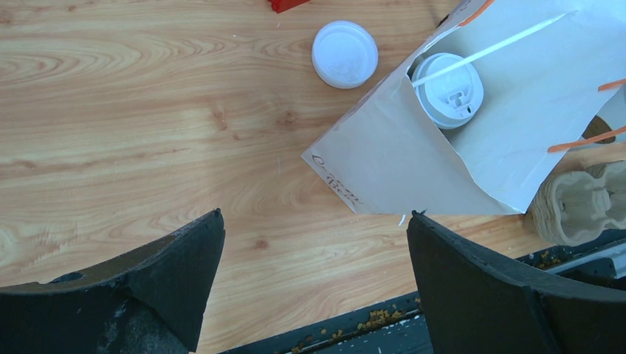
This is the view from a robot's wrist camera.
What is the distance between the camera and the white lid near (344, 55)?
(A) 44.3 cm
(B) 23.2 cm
A
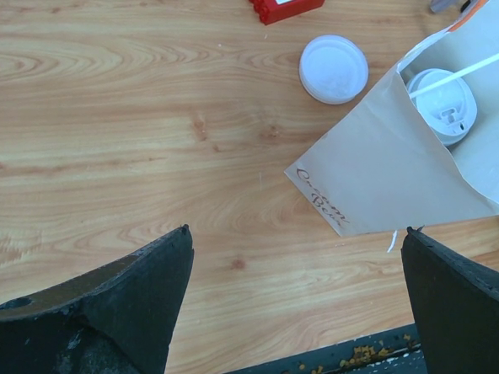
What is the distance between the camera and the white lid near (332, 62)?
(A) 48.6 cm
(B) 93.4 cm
A
